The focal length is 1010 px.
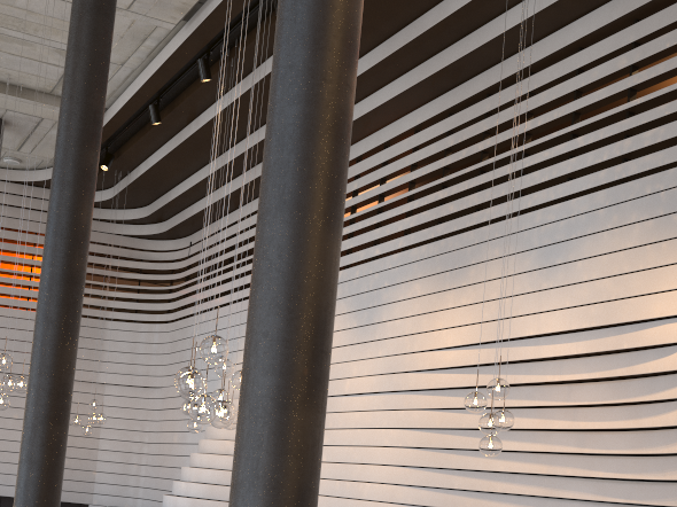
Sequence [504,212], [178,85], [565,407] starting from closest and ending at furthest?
[565,407] < [504,212] < [178,85]

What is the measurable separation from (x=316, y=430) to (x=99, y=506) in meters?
12.6

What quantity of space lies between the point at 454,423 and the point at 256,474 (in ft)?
17.4

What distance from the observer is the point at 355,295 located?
10989mm

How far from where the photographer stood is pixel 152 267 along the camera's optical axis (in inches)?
659

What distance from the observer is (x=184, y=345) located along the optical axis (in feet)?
50.2

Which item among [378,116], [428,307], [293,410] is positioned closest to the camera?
[293,410]

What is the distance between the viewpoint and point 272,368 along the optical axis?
13.6 feet

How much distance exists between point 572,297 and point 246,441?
4418 mm

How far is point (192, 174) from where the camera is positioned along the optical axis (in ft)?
47.8

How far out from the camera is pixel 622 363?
7514 millimetres

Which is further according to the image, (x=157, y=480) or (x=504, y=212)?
(x=157, y=480)

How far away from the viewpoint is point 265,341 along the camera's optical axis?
4173 millimetres

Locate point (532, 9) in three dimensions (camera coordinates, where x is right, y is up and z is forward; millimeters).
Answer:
(1521, 1902, 8591)

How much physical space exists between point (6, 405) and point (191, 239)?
746 centimetres

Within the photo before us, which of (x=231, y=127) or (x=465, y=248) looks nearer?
(x=465, y=248)

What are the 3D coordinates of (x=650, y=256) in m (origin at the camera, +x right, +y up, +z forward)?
(2.15, -0.04, 7.35)

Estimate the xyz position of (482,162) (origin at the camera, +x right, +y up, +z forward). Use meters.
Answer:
(1.27, 0.79, 9.41)

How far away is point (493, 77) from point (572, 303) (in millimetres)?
2515

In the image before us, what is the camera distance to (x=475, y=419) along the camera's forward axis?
29.3 feet

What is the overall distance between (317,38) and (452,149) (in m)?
5.80

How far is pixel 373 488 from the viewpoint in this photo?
389 inches

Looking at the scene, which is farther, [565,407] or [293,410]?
[565,407]
